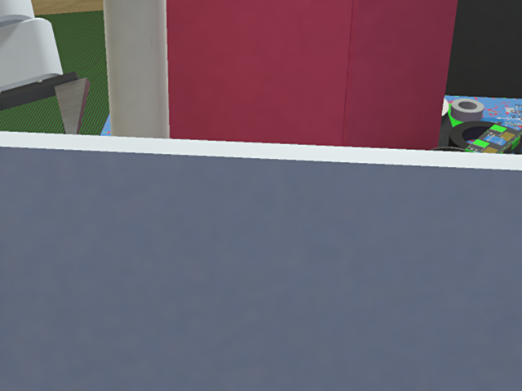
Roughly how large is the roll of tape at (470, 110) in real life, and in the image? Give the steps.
Physical size: about 5.2 cm
Edges: (451, 110), (483, 110)
Apparent size = 483 - 451 = 32 px
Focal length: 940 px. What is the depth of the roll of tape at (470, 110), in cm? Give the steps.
Depth = focal length * physical size / apparent size = 940 * 5.2 / 32 = 152.8 cm
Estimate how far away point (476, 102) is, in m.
1.596
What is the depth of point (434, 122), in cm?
135.1
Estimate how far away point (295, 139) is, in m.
1.206
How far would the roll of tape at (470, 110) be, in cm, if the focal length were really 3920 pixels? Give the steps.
Depth = focal length * physical size / apparent size = 3920 * 5.2 / 32 = 637.0 cm
